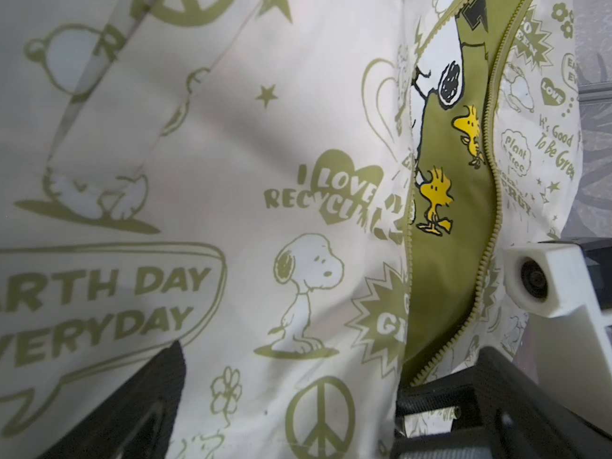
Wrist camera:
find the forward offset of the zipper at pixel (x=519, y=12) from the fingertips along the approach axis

28.2 centimetres

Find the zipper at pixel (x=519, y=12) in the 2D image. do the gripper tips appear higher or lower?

lower

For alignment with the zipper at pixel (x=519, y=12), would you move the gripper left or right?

right

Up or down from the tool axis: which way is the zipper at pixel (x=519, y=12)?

up

